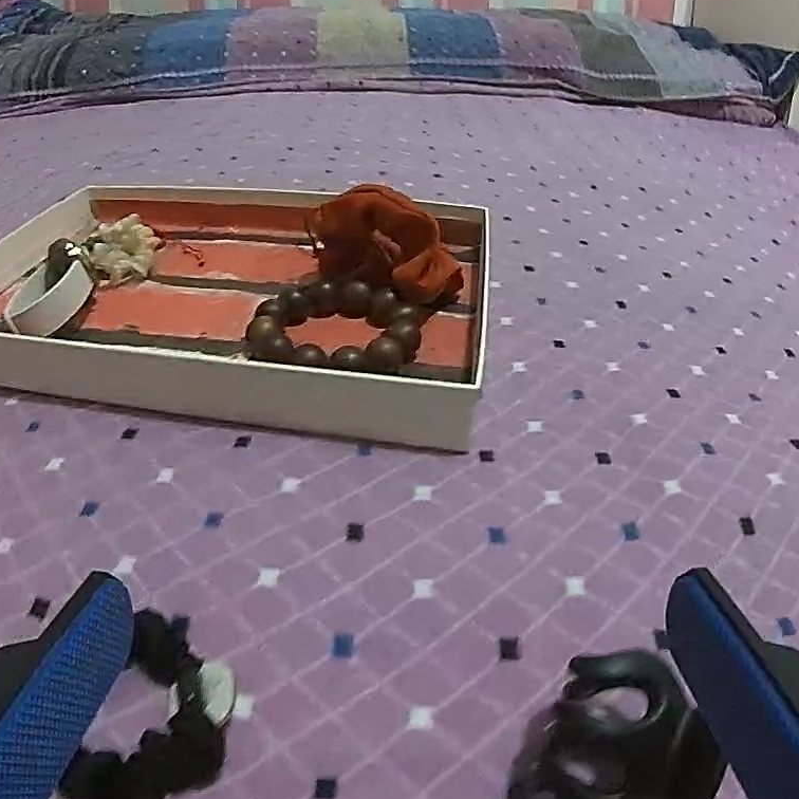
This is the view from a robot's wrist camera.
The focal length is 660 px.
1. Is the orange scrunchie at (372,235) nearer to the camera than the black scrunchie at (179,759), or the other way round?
black scrunchie
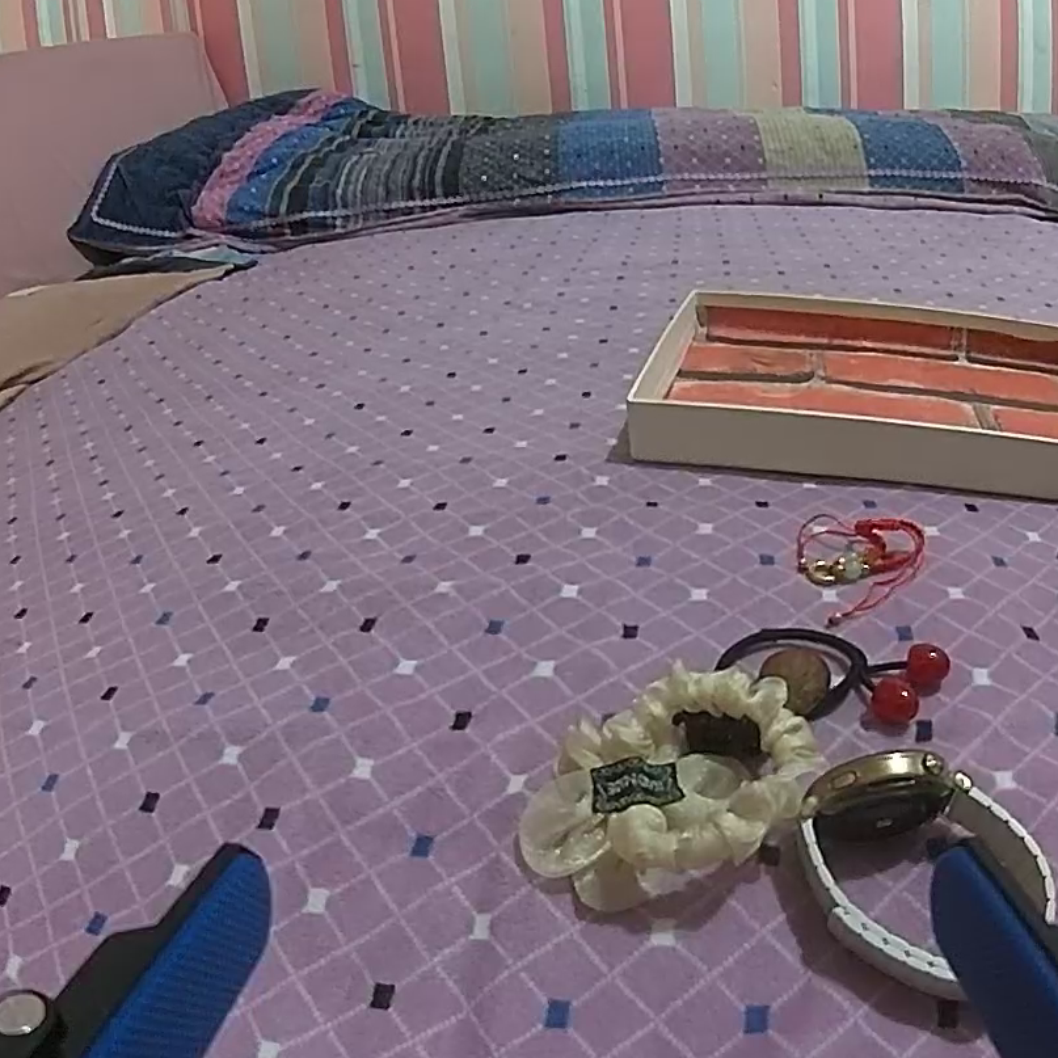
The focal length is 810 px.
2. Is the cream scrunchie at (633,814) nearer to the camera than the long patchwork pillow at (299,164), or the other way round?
cream scrunchie
